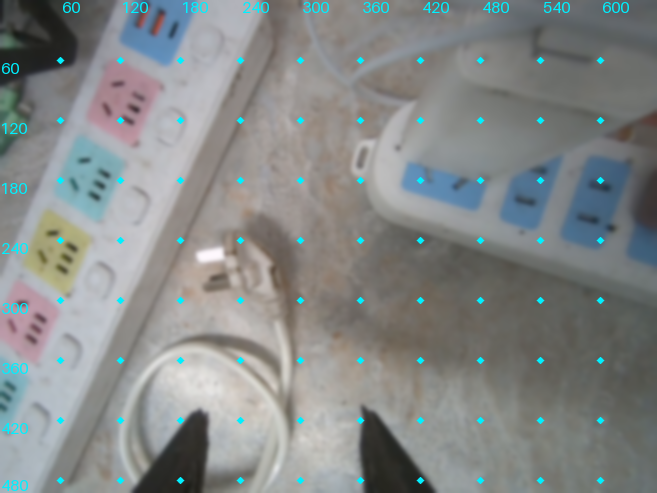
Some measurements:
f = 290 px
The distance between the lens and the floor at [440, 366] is 16.2 centimetres.
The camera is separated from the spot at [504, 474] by 15.9 centimetres.
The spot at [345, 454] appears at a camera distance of 15.9 centimetres.
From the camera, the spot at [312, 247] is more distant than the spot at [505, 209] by 2.8 centimetres.
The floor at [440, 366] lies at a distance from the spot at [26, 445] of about 23.4 centimetres.
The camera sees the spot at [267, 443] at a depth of 15.1 centimetres.
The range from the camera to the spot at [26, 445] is 12.9 centimetres.
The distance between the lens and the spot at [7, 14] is 17.2 centimetres.
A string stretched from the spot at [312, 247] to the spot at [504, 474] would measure 14.8 centimetres.
